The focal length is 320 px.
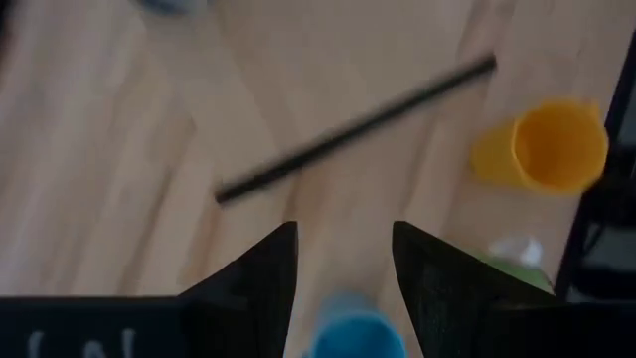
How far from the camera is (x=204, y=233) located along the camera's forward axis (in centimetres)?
37.7

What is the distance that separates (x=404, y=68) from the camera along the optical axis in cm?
24.5

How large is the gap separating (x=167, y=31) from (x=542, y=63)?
0.422 meters

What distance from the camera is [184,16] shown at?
238 mm

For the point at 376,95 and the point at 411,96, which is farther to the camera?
the point at 376,95

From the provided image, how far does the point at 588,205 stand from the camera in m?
0.384

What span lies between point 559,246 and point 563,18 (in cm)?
28.4

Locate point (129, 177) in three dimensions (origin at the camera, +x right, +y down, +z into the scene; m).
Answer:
(-0.223, -0.006, 0.375)

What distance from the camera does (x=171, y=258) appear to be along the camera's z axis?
14.75 inches

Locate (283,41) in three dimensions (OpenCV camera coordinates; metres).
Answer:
(-0.027, -0.107, 0.243)

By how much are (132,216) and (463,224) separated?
1.289 feet

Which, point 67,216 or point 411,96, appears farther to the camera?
point 67,216

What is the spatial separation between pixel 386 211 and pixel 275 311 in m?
0.322

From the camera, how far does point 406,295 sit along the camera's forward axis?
0.307 feet

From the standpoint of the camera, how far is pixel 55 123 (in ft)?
1.224

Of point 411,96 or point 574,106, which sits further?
point 574,106

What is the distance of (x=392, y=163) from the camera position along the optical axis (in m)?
0.386

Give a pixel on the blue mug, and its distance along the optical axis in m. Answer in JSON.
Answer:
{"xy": [359, 333], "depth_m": 0.336}
